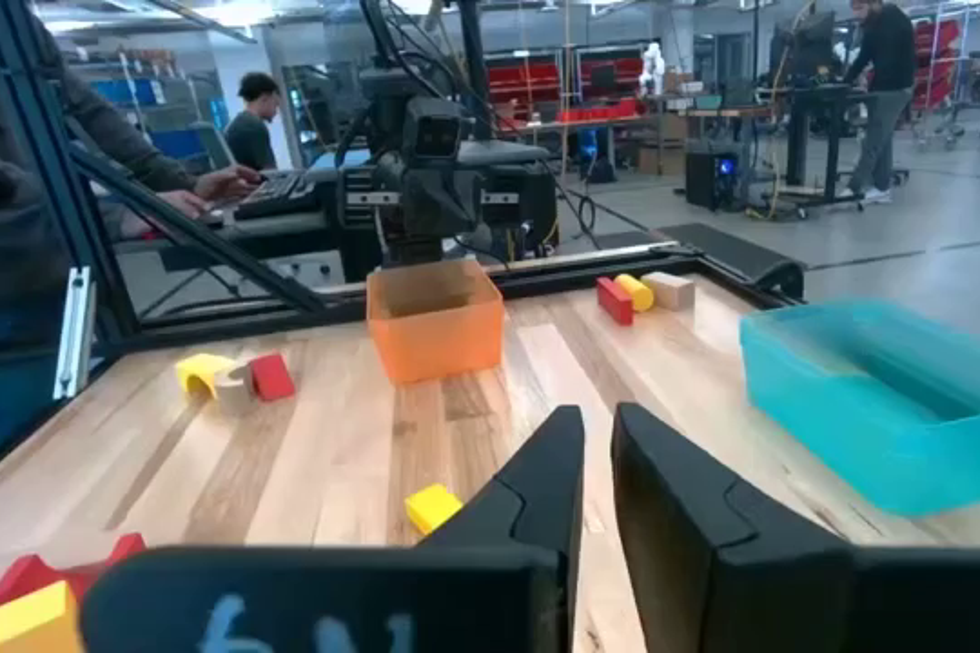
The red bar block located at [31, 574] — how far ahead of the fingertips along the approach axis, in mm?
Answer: 154
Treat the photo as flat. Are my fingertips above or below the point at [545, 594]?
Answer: Above
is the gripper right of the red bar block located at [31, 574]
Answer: Yes
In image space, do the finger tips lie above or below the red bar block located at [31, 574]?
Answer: Above
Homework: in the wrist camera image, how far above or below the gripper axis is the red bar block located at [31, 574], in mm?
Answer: 179 down
